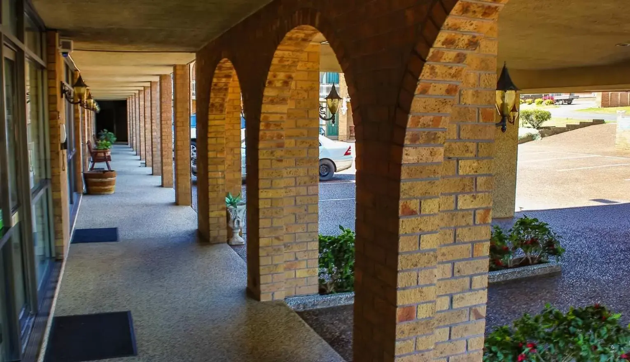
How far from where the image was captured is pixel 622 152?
965 inches

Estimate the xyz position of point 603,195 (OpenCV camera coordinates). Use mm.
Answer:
(7447, 377, 15016)

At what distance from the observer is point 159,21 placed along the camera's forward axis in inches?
241

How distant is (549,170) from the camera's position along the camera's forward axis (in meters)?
20.1

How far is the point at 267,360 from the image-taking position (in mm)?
4375

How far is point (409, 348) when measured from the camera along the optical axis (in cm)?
318

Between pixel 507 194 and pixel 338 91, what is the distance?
24151mm

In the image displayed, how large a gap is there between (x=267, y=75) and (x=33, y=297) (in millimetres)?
2709

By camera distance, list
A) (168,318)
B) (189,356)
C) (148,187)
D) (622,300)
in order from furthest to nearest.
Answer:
1. (148,187)
2. (622,300)
3. (168,318)
4. (189,356)

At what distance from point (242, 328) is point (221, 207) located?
355 cm

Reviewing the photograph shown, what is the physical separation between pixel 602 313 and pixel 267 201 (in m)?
3.02

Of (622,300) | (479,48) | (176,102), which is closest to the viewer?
(479,48)

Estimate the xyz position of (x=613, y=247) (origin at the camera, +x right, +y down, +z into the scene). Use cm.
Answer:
(467, 105, 911)

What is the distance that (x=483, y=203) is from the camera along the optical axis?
3.45 metres

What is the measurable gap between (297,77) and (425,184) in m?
2.94

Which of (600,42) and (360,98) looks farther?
(600,42)

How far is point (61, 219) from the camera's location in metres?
6.96

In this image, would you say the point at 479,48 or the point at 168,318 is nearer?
the point at 479,48

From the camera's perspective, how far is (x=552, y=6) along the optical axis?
4672mm

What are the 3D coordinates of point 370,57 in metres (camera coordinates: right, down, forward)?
(0.31, -0.70, 3.27)

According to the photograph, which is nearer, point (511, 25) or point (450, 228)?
point (450, 228)

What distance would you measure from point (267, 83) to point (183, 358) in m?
2.38

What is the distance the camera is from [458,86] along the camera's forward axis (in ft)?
9.73
